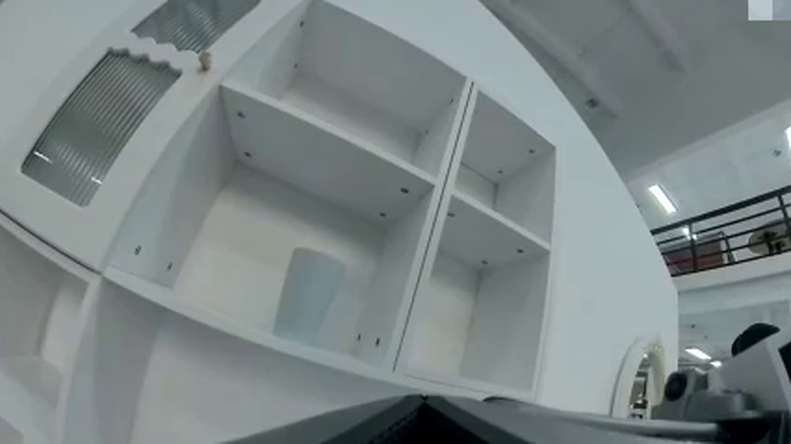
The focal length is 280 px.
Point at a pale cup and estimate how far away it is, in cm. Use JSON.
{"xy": [311, 296], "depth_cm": 35.6}
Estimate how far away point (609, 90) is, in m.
3.317
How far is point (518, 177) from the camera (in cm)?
75.2
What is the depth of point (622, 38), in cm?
244.1
